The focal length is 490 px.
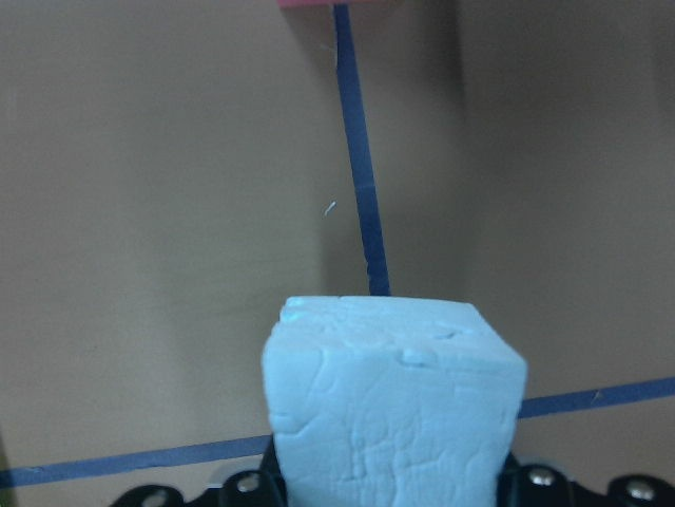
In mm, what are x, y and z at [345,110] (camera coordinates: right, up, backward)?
(2, 68, -229)

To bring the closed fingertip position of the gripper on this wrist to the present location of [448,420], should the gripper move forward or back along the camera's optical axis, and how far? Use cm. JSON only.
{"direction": "back", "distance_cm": 4.3}

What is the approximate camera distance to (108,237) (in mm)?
239

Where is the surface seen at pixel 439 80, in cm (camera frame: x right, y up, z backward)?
(4.6, 8.1, -22.7)

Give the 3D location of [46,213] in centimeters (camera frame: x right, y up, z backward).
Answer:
(-14.3, 2.0, -23.8)

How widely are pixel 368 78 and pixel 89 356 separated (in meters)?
0.195

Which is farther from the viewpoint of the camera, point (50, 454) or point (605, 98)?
point (50, 454)

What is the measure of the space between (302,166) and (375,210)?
0.041 meters

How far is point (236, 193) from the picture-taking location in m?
0.236

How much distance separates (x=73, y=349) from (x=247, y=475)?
17.9 cm

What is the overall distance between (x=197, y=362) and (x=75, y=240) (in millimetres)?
85

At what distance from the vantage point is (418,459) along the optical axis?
11.7cm

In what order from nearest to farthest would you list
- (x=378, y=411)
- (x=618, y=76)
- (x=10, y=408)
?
(x=378, y=411), (x=618, y=76), (x=10, y=408)

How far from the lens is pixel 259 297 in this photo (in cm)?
24.2

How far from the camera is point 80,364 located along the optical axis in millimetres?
249

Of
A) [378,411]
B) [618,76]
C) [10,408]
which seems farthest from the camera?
[10,408]

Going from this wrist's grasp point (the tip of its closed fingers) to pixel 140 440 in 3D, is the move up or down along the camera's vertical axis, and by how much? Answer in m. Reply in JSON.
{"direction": "down", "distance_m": 0.039}

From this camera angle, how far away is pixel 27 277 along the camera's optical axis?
24.3 centimetres

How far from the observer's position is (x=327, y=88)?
22.8 cm

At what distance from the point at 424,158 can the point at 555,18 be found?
8.5cm

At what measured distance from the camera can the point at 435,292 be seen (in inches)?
9.47

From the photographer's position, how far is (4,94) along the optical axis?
0.231m

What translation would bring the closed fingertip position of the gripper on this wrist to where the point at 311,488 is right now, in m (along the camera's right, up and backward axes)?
(-0.019, 0.002, 0.045)

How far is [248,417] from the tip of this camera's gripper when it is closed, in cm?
11.2

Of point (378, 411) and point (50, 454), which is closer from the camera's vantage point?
point (378, 411)

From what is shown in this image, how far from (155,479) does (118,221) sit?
13.6 centimetres
